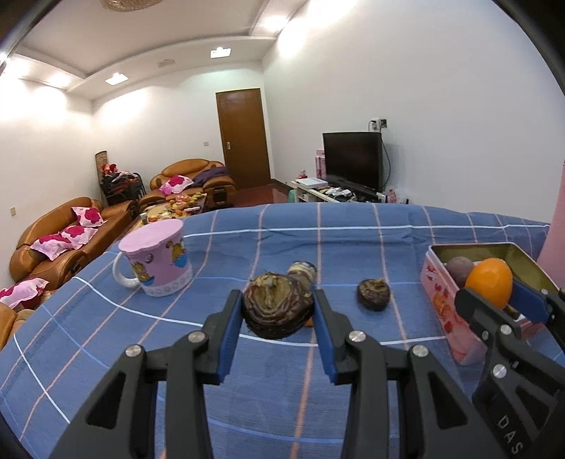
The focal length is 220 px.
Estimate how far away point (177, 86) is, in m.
3.054
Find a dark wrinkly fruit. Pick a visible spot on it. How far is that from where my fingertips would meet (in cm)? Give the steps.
Where the fingertips would meet: at (275, 297), depth ≈ 13.1 cm
Dark wrinkly fruit: at (277, 306), depth ≈ 10.2 cm
Forward = object depth - fingertip depth = 10.2 - 13.1 = -2.9 cm
Right of the fingertips ≈ 0.1 cm
Down from the fingertips ≈ -0.3 cm
Total distance = √(forward² + right² + down²) = √((-2.9)² + 0.1² + (-0.3)²) = 2.9 cm
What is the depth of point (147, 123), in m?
3.143
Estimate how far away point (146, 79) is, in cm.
275.5
